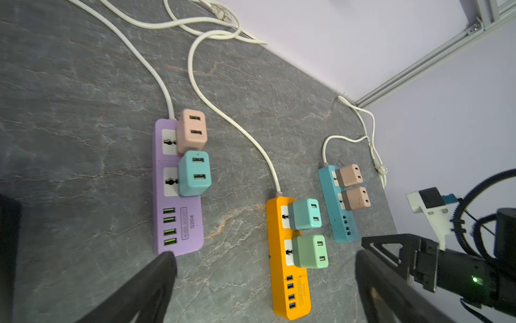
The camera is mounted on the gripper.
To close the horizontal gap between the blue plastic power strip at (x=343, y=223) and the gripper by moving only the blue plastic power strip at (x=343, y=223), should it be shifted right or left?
Left
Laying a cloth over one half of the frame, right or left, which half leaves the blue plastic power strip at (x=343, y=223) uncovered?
Left
